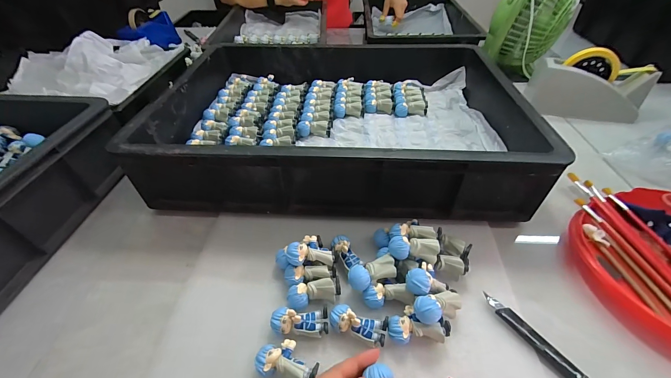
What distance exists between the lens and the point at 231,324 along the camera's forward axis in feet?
1.09

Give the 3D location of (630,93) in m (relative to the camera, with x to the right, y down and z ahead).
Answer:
(0.609, -0.197, 0.595)

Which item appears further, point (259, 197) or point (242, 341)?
point (259, 197)

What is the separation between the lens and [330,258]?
34.9 cm

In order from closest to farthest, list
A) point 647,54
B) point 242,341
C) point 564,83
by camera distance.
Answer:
point 242,341 → point 564,83 → point 647,54

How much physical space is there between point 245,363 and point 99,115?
1.447 feet

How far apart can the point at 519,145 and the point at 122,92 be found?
67.9 cm

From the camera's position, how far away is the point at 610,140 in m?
0.57

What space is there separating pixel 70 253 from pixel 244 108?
0.36m

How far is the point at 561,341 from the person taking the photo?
1.052ft

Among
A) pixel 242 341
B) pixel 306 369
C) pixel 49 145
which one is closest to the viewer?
pixel 306 369

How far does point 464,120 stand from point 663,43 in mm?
650

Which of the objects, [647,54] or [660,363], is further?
[647,54]

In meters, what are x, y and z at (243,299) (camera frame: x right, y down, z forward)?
(-0.113, 0.136, 0.353)

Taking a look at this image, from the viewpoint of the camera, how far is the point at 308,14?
1.04 m

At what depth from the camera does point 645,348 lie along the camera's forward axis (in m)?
0.31

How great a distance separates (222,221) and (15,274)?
246mm

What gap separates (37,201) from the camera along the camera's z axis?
1.223 ft

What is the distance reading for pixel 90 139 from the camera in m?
0.44

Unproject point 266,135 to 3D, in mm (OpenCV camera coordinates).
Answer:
(-123, -96, 515)

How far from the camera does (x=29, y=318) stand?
344 millimetres

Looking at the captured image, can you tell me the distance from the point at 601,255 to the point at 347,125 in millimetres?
437
